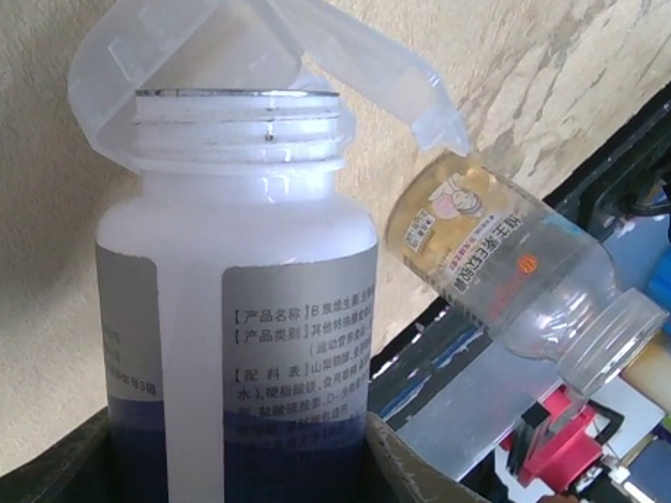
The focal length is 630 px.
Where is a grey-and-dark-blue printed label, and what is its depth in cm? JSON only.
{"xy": [298, 308], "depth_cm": 9.8}
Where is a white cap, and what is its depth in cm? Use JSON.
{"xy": [207, 31], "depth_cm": 13.4}
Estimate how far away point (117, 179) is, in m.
0.148
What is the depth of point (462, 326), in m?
0.391
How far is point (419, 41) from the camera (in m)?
0.186
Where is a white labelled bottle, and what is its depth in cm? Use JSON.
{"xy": [236, 254], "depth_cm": 9.4}
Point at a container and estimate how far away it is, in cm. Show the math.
Pixel: (478, 236)
Edge pixels: (415, 180), (629, 362)
Span in pixels = sqrt((629 - 415)^2 + (362 - 180)^2) = 281 px
Actual span: about 9.7 cm
Distance from the camera = focal length * actual span / span in pixels = 630 * 9.7 / 281 = 21.7 cm
